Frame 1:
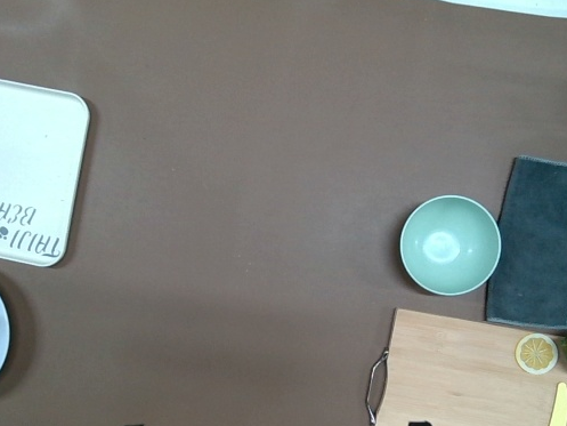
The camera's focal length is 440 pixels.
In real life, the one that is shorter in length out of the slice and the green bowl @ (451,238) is the slice.
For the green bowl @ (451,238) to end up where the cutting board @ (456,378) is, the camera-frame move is 1 centimeter to the right, 20 centimeters down and 1 centimeter forward.
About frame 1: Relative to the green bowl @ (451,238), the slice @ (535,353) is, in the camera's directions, 12 centimeters to the right, 16 centimeters down and 0 centimeters back.
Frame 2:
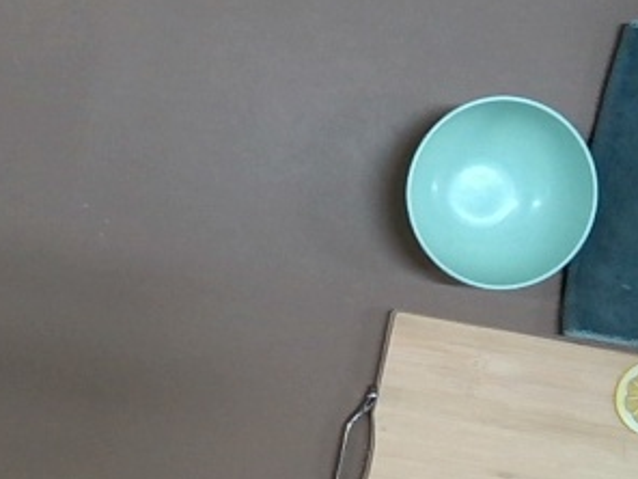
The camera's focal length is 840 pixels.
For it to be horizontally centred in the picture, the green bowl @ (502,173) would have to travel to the left.
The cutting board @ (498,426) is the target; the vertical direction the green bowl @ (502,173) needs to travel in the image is down.
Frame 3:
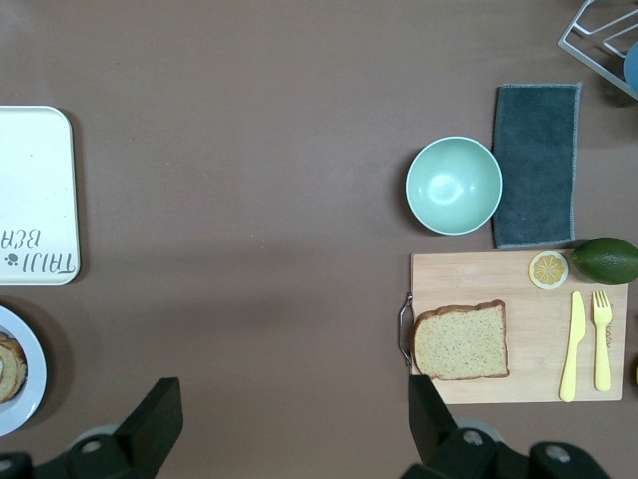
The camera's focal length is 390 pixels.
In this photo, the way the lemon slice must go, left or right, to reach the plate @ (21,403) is left.
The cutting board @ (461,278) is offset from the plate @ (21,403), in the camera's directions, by 66 centimeters to the right, 19 centimeters up and 1 centimeter forward.
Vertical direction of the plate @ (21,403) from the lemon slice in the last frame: down
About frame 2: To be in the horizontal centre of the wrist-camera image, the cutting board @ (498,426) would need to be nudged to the left.
